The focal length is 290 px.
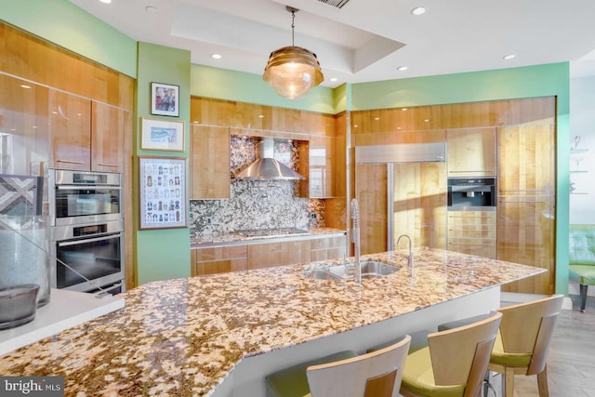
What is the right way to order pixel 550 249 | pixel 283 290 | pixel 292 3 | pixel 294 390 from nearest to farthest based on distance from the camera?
1. pixel 294 390
2. pixel 283 290
3. pixel 292 3
4. pixel 550 249

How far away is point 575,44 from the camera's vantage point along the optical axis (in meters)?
3.01

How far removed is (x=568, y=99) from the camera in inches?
137

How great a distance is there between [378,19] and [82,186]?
2884 mm

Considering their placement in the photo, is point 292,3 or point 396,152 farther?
point 396,152

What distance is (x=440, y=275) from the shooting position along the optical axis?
5.96 feet

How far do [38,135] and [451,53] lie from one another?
156 inches

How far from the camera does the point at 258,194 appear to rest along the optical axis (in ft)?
13.6

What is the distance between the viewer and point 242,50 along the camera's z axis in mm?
3086

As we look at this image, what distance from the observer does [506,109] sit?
12.0 ft

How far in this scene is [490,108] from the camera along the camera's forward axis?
3.71 metres

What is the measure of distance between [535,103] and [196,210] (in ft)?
14.7

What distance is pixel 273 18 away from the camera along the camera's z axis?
3031 millimetres

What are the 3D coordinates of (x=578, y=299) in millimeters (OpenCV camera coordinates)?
(3644, 1313, 3730)

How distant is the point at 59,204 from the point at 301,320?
215 centimetres

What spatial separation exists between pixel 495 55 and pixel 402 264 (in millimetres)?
2834

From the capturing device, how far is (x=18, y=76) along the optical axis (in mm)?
1975

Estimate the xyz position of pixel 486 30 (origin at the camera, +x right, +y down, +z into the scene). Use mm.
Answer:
(1801, -1601, 2740)

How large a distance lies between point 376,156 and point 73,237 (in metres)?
3.48

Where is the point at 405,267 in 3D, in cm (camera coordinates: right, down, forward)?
(77, 49, 204)

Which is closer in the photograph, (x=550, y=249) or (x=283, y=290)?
(x=283, y=290)

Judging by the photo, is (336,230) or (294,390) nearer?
(294,390)

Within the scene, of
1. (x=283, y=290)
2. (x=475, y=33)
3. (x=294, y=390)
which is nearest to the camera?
(x=294, y=390)
